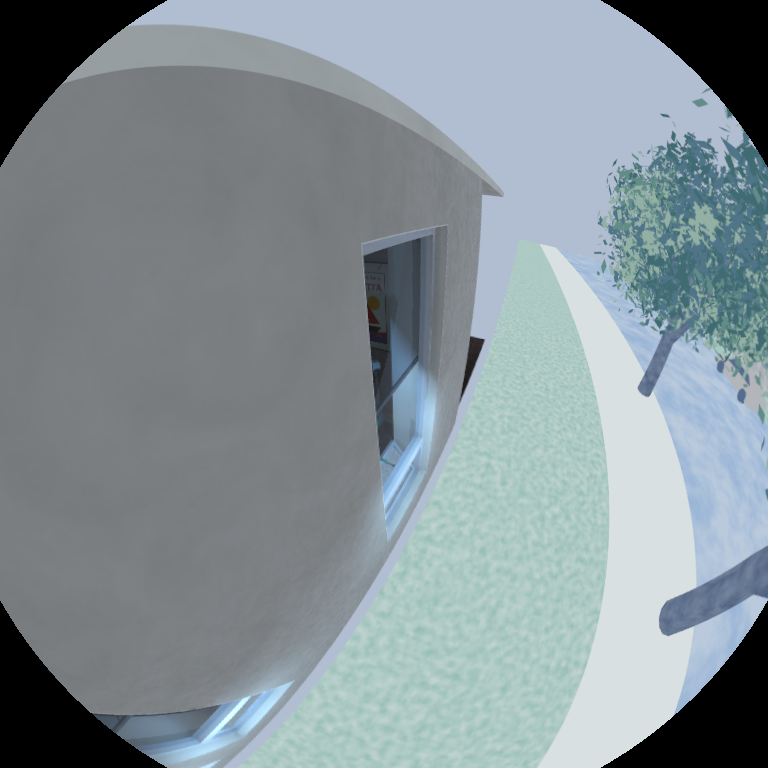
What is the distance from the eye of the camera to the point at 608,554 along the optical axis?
2.395 m

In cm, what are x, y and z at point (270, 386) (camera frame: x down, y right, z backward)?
(0.5, -22.9, -50.4)

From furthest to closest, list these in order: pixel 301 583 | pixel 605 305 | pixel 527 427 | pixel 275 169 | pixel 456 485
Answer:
pixel 605 305 > pixel 527 427 > pixel 456 485 > pixel 301 583 > pixel 275 169

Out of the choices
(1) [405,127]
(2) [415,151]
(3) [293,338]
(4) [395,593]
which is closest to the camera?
(3) [293,338]

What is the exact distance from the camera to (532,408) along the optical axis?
5.048 meters

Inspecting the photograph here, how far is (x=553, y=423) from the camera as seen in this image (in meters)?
4.659

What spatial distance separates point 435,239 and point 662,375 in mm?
10764

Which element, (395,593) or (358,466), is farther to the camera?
(395,593)

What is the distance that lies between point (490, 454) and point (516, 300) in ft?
27.934

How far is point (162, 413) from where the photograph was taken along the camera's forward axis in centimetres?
29.9

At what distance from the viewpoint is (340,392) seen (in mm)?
753

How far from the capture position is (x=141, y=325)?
242 millimetres

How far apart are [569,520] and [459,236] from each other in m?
4.197

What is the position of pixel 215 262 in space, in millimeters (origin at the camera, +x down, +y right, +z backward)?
(-185, -256, -318)

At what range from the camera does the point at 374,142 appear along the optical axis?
0.516 m

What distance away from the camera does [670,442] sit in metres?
3.625

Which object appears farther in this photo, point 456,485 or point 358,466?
point 456,485

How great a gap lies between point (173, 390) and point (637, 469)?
21.137 feet

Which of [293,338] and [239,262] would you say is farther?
[293,338]

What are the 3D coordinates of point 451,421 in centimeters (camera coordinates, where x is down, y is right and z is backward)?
(46.9, 84.5, -323.1)

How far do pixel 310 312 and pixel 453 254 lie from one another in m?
1.234

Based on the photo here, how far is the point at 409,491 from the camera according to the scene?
2408 millimetres

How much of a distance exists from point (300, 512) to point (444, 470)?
12.243 ft
